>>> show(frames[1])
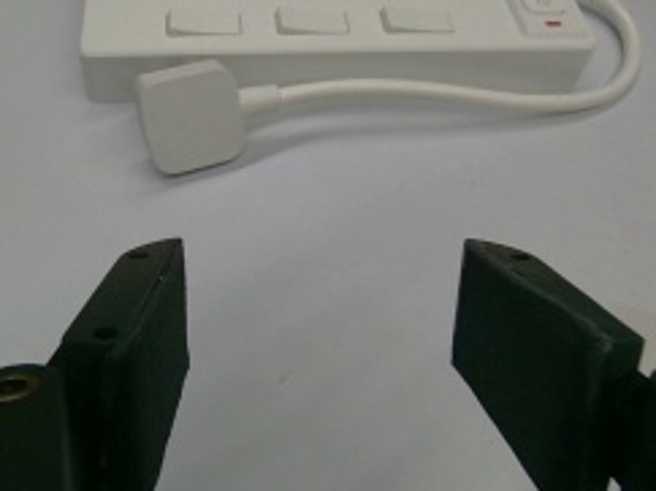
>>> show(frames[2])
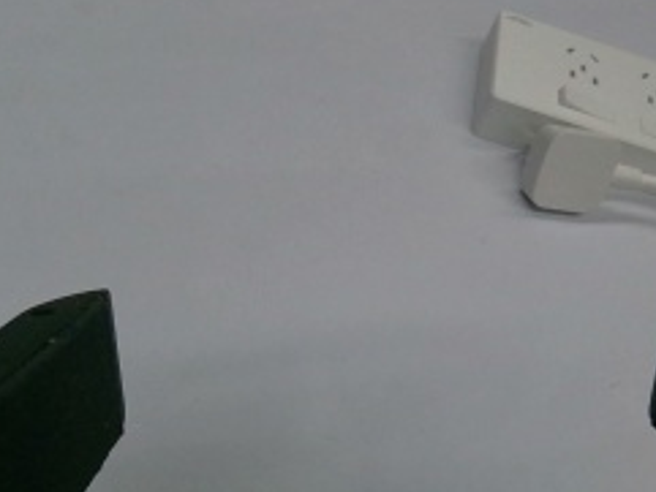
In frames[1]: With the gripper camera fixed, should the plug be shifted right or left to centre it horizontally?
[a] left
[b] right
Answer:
b
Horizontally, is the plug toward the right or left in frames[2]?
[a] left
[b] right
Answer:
b
